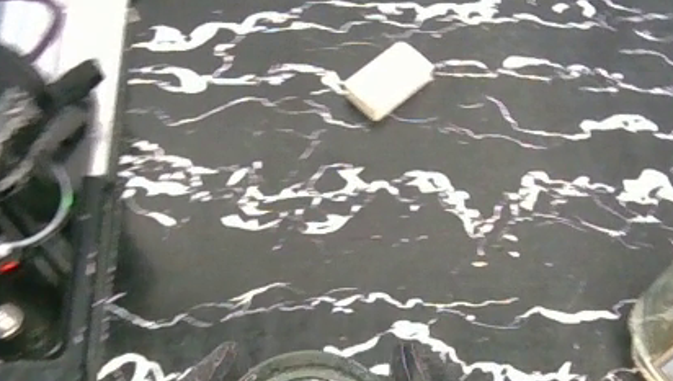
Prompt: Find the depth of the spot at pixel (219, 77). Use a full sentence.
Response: From the lens, the spot at pixel (219, 77) is about 0.521 m away.

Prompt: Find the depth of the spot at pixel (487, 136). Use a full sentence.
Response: From the lens, the spot at pixel (487, 136) is about 0.493 m away.

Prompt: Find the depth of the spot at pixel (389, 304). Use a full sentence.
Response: From the lens, the spot at pixel (389, 304) is about 0.429 m away.

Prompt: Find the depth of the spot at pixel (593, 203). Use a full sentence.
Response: From the lens, the spot at pixel (593, 203) is about 0.465 m away.

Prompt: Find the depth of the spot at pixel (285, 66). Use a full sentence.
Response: From the lens, the spot at pixel (285, 66) is about 0.525 m away.

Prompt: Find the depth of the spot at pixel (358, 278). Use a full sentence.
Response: From the lens, the spot at pixel (358, 278) is about 0.438 m away.

